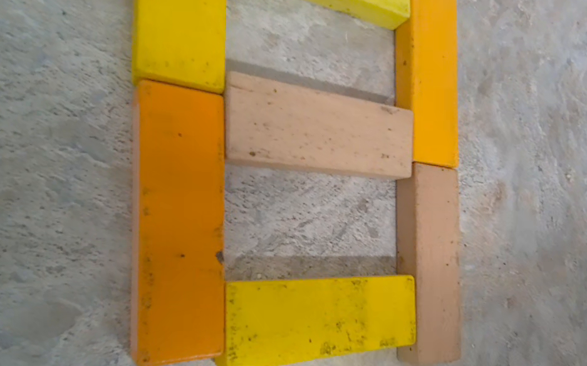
sensor-to-point at column 24, row 34 distance (mm):
143
viewer distance to the point at column 576, row 48 (mm):
294
the point at column 287, row 33 depth (mm):
188
depth to the point at column 345, row 261 (mm):
185
sensor-to-point at column 117, row 151 distance (mm):
150
distance from camera to the point at column 389, row 177 (mm):
195
measured depth of the point at column 338, row 101 (mm):
175
